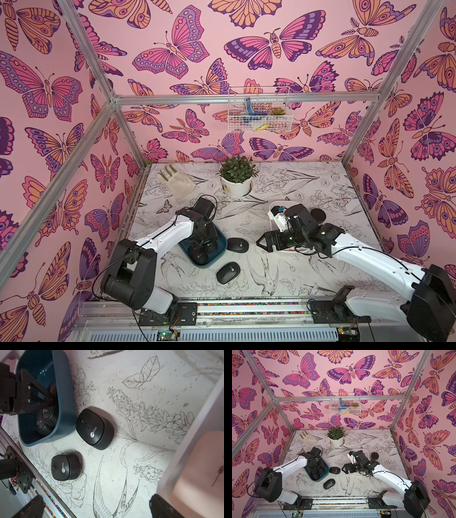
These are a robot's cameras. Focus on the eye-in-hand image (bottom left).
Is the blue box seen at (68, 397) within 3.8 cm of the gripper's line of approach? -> No.
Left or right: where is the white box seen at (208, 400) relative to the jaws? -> Right, as far as I can tell.
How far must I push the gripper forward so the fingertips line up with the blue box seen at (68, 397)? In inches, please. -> Still 7.7 in.
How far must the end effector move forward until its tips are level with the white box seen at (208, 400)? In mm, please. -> Something like 46 mm.
